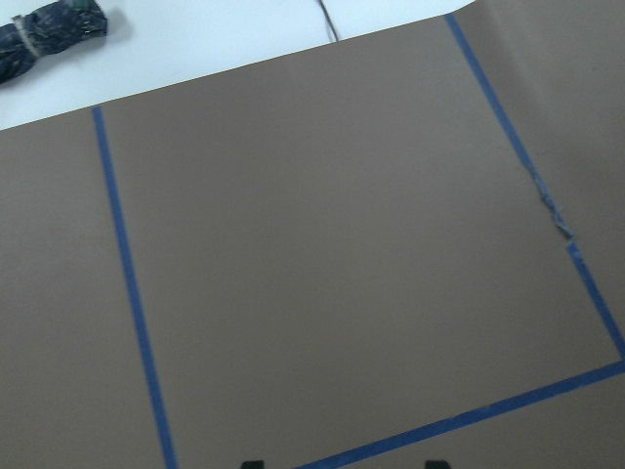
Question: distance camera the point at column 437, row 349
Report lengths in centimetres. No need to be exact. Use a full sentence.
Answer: From the viewpoint of this photo, the point at column 437, row 349 is 40 cm away.

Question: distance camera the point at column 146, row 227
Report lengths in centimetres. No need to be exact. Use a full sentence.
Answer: From the viewpoint of this photo, the point at column 146, row 227 is 44 cm away.

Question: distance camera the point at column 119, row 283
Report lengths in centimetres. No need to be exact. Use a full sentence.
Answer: From the viewpoint of this photo, the point at column 119, row 283 is 42 cm away.

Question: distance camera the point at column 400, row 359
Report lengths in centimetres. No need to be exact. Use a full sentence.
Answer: From the viewpoint of this photo, the point at column 400, row 359 is 40 cm away.

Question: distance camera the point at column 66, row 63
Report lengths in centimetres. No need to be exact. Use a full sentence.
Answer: From the viewpoint of this photo, the point at column 66, row 63 is 57 cm away.

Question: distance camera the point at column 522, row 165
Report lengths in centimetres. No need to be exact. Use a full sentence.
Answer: From the viewpoint of this photo, the point at column 522, row 165 is 45 cm away.

